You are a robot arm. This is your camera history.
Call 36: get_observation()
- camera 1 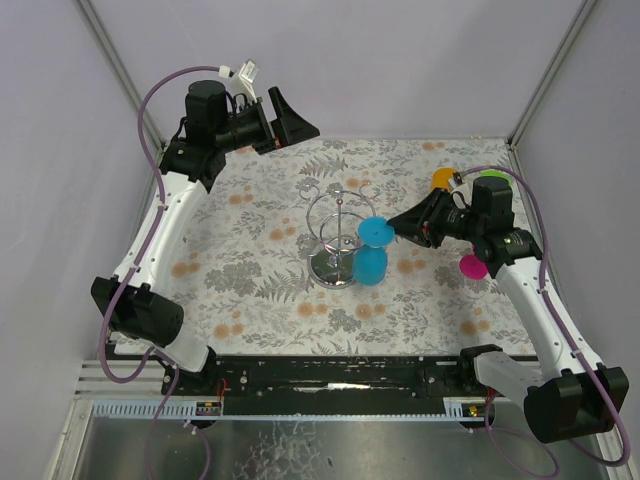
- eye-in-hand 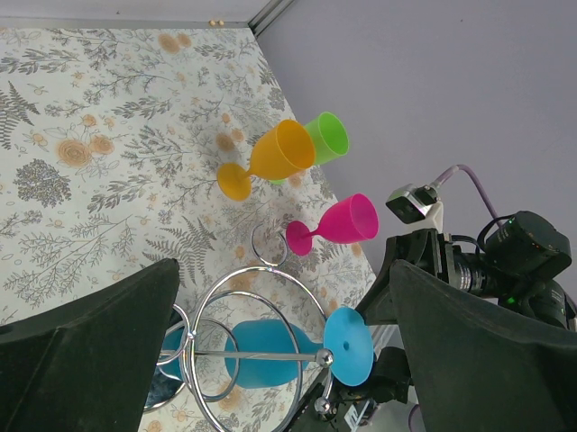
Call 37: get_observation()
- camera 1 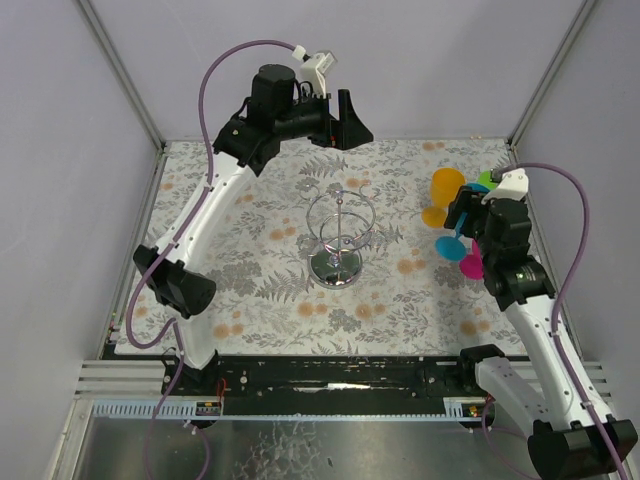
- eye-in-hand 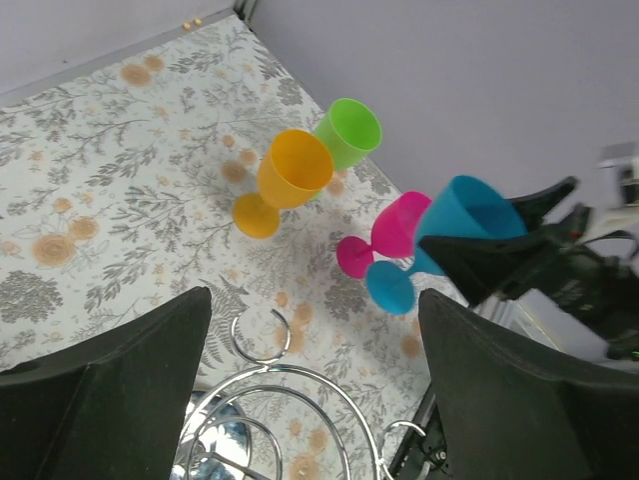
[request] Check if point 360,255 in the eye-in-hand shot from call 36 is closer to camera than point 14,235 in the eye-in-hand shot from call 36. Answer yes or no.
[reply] no
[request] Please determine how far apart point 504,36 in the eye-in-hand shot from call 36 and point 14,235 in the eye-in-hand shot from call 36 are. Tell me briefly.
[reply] Straight line: 31.5 inches.
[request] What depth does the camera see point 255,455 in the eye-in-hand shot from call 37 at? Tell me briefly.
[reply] 18.9 inches or so.
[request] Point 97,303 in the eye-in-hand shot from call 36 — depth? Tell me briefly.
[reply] 3.7 inches or so.
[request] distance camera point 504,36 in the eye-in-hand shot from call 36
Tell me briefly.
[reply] 23.9 inches or so.
